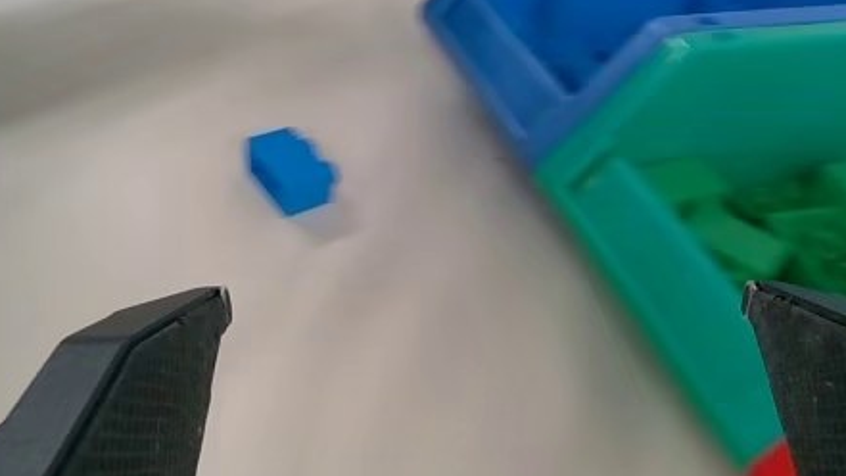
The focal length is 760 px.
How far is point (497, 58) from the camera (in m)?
0.296
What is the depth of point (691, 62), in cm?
24.4
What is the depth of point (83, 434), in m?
0.063
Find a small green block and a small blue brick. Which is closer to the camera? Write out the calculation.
Small green block: pixel (745, 250), depth ~ 24.0 cm
Small blue brick: pixel (288, 167), depth ~ 27.3 cm
Depths: 24.0 < 27.3
Closer: small green block
